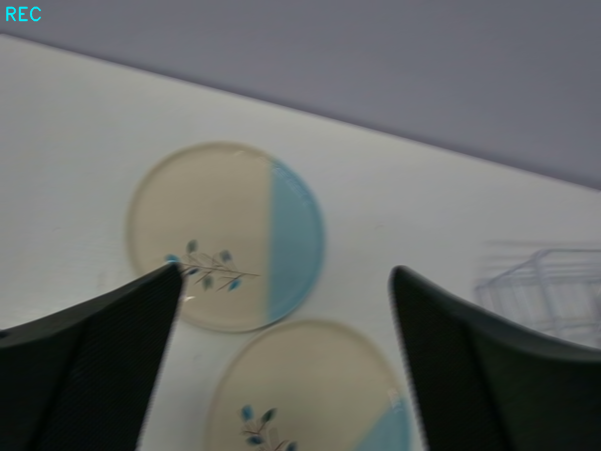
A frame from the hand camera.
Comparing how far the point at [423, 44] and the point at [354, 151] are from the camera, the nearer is the point at [423, 44].
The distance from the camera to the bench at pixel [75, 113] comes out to 382 mm.
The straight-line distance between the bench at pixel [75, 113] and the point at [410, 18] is 358 mm.
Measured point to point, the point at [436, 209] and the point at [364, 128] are 151 mm apart.
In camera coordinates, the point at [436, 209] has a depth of 503 mm.
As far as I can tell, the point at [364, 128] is 520 mm from the camera.
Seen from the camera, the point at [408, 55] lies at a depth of 407 mm.
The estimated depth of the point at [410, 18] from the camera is 364 mm.
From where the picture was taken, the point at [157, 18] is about 364 mm away.
